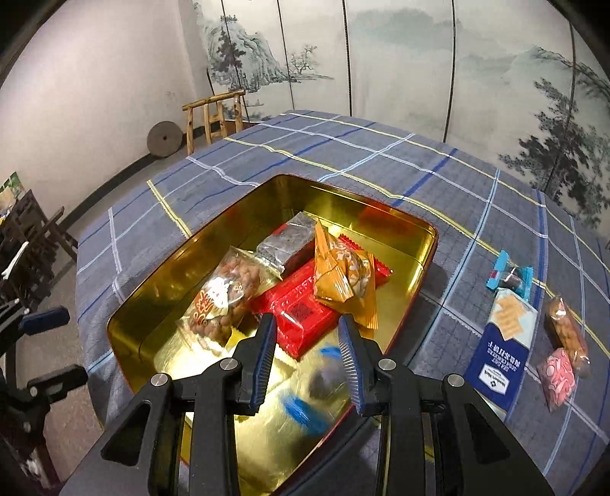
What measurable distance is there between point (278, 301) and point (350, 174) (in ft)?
0.741

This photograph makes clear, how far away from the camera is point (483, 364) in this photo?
12.4cm

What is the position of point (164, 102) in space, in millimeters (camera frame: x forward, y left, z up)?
(2020, 1733, 1922)

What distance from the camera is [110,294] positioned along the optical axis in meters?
0.195

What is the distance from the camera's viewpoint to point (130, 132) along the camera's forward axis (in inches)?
76.08

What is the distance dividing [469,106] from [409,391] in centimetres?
102.4

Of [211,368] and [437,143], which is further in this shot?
[437,143]

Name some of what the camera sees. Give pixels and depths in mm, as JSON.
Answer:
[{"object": "shiny gold metal tin", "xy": [416, 244], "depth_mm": 192}]

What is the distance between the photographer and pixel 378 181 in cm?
30.6

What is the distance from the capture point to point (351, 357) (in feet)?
0.274

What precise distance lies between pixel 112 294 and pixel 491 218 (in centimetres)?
48.1

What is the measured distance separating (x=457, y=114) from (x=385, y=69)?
366 millimetres

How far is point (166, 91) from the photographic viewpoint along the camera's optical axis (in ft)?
6.366

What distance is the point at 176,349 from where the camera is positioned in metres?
0.172

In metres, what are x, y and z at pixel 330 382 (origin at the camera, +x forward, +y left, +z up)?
(0.149, -0.018, -0.087)

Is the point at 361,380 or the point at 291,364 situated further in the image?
the point at 291,364

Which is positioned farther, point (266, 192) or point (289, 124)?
point (289, 124)

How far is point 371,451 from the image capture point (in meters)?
0.112
